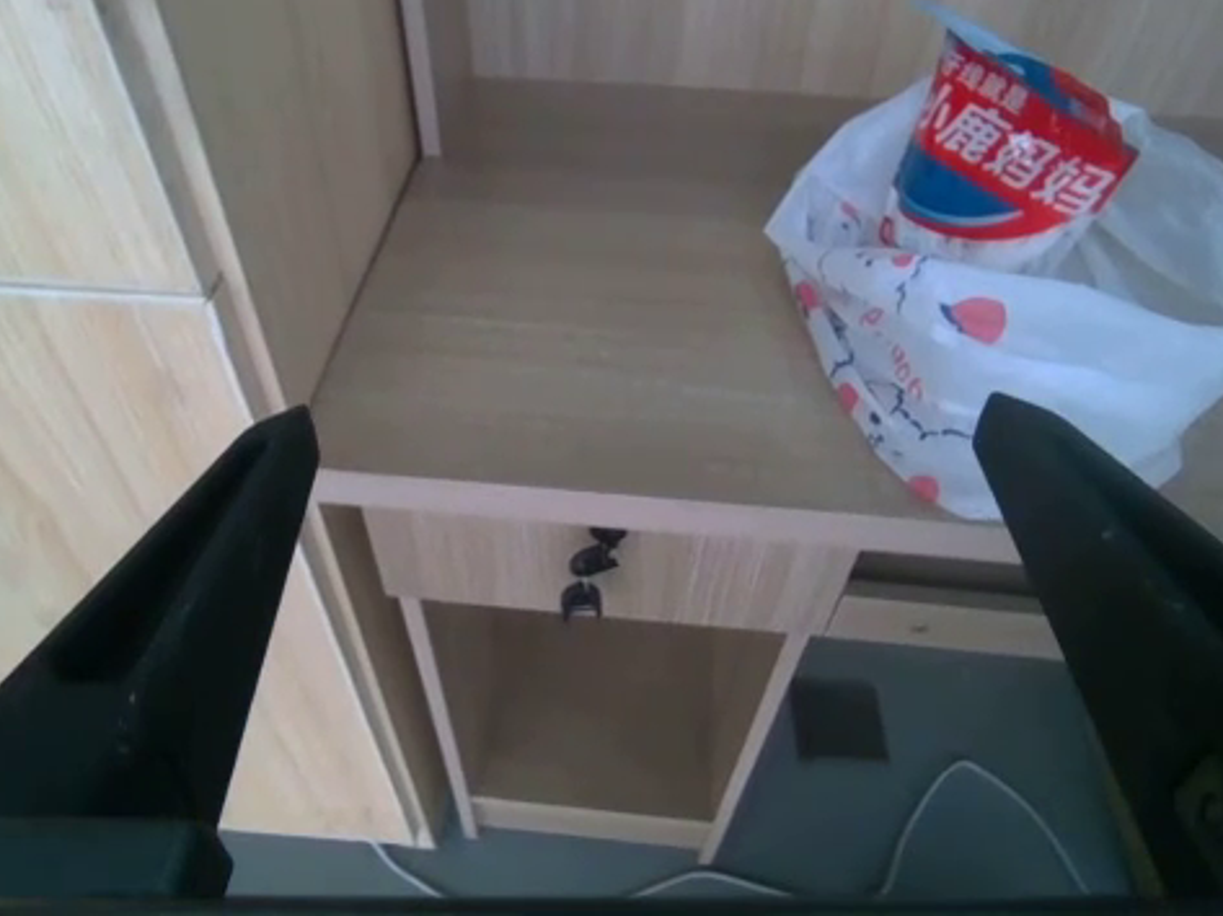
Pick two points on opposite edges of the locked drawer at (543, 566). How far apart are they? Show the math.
Real size: about 28.2 cm
Edge pixels: (375, 553), (842, 591)
Size in pixels = sqrt((842 - 375)^2 + (591 - 553)^2) = 469 px
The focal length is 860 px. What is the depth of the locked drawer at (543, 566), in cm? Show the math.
Depth = focal length * real size / size in pixels = 860 * 28.2 / 469 = 51.7 cm
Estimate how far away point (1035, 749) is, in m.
1.081
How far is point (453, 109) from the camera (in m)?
0.662
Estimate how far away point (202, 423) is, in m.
0.435
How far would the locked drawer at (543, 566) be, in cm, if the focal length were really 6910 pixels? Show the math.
Depth = focal length * real size / size in pixels = 6910 * 28.2 / 469 = 415.5 cm
